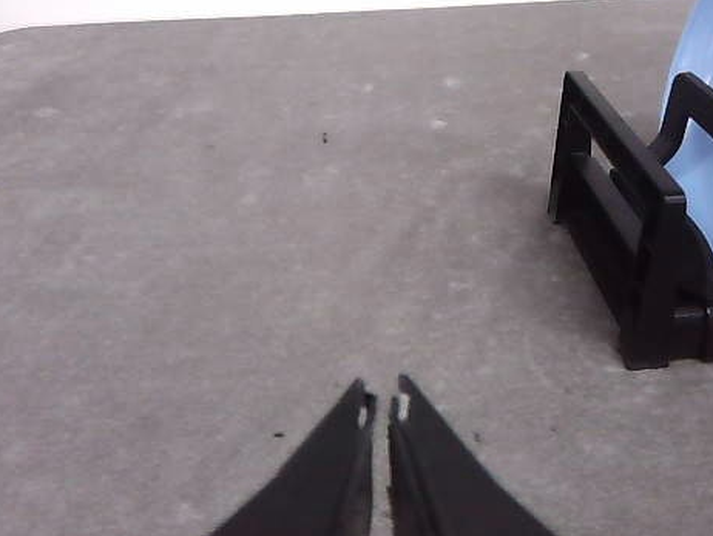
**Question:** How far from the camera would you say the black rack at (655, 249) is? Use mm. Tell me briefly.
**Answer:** The black rack at (655, 249) sits 250 mm from the camera.

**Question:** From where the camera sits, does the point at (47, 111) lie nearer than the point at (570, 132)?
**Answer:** No

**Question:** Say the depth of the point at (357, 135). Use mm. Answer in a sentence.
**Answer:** The distance between the lens and the point at (357, 135) is 465 mm.

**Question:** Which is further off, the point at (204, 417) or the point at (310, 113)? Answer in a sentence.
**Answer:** Comparing the point at (204, 417) with the point at (310, 113), the object at greater depth is the point at (310, 113).

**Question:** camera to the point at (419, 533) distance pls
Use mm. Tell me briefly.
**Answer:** The point at (419, 533) is at a depth of 87 mm.

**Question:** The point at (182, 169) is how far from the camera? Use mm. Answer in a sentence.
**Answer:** The camera sees the point at (182, 169) at a depth of 441 mm.

